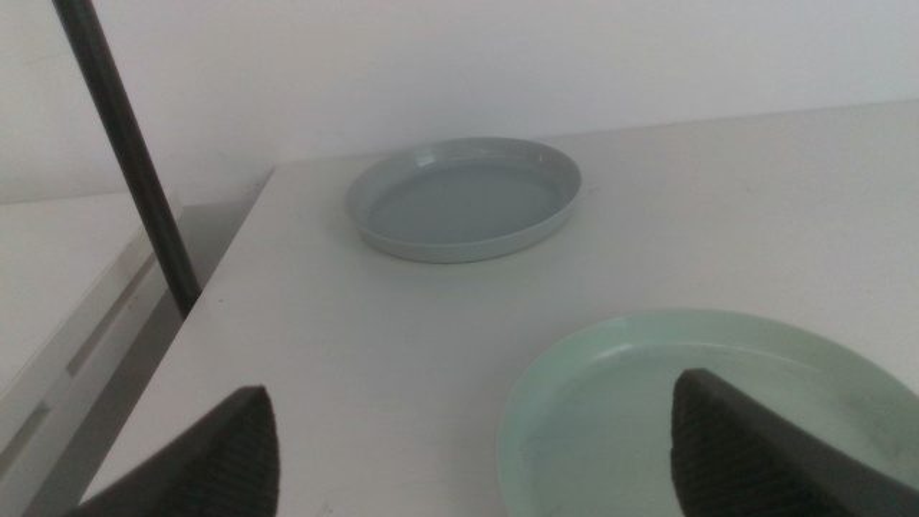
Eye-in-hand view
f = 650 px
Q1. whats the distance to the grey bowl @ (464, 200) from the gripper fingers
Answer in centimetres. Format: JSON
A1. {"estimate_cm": 43}

